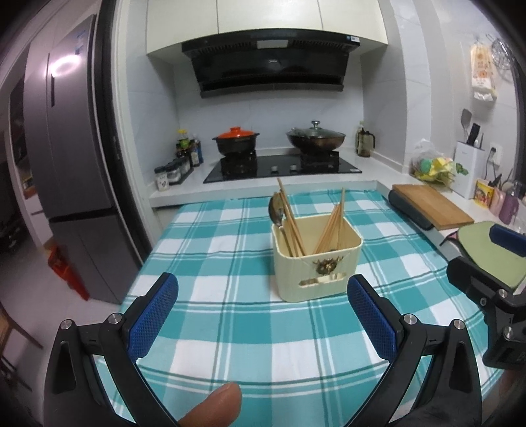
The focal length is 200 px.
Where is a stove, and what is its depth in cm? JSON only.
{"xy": [245, 166], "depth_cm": 100.4}
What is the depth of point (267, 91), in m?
1.105
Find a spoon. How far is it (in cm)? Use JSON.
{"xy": [274, 211], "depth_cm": 40.0}
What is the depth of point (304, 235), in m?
0.447
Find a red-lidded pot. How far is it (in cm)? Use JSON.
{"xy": [238, 141], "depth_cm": 94.6}
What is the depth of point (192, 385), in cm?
23.2
